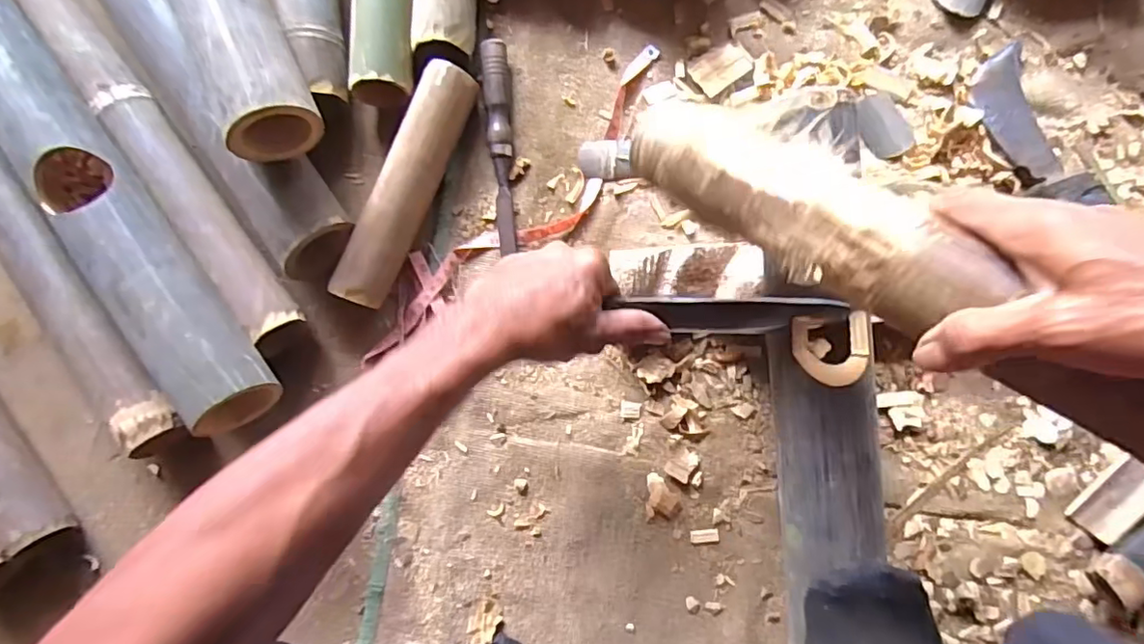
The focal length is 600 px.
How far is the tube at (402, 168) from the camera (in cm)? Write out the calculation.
Endpoints: (458, 67), (354, 303)
Actual span ≈ 24.0 cm
Apparent span = √((458 − 354)² + (303 − 67)²) = 258 px
Depth = focal length × actual span / apparent span = 600 × 24.0 / 258 = 55.8 cm
